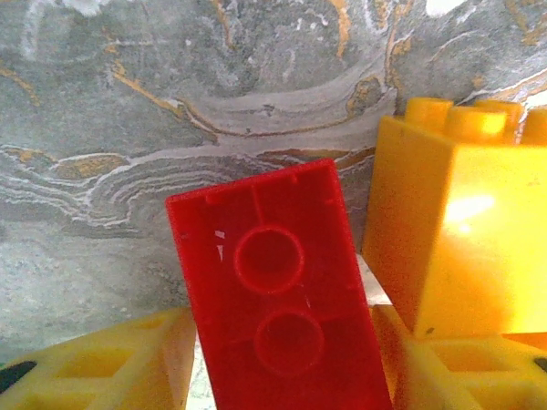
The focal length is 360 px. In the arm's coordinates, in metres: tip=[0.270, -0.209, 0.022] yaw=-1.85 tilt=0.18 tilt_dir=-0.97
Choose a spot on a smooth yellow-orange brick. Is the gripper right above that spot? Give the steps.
Smooth yellow-orange brick: pixel (463, 245)
Spot straight below the gripper: (281, 326)
Error right in the image: about 0.029 m
Error up in the image: about 0.034 m
Image right, in the arm's axes = (cos(yaw), sin(yaw)) = (cos(-1.85), sin(-1.85)) = (-0.276, -0.961)
Image up, in the arm's axes = (-sin(yaw), cos(yaw)) = (0.961, -0.276)
Move = error right * image right + error up * image up = 0.029 * (-0.276, -0.961) + 0.034 * (0.961, -0.276) = (0.025, -0.037) m
Target = tip + move = (0.270, -0.209) + (0.025, -0.037) = (0.295, -0.246) m
Distance to move = sqrt(0.025^2 + (-0.037)^2) = 0.045 m
Lined up (within 0.02 m)? 0.045 >= 0.02, so no
